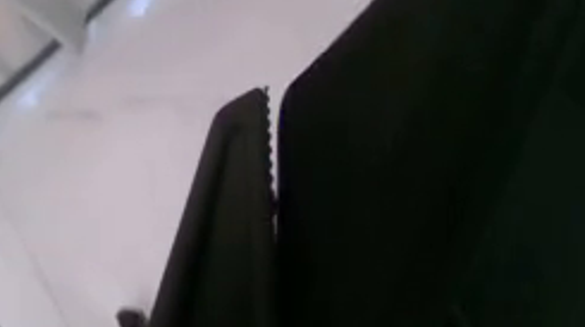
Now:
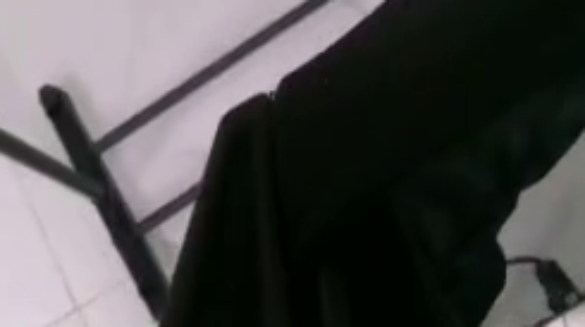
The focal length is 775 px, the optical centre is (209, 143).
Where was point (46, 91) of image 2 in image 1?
[123, 315]
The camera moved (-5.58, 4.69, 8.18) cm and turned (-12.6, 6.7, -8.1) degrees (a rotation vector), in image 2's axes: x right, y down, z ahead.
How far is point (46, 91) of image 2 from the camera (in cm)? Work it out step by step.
Match in image 1: (123, 315)
Lens distortion: small
With the camera's turn undone = (123, 315) rotated by (12.6, -6.7, 8.1) degrees = (21, 124)
Shift in y = 124 - 91 = 33 px
Pixels from centre = 124 - 143 = -19 px
Depth = (focal length * move down - pixels from centre * move ahead) / shift = (775 * 4.69 - (-19) * 8.18) / 33 = (3634.75 - (-155.42)) / 33 = 3790.17 / 33 = 114.9 cm
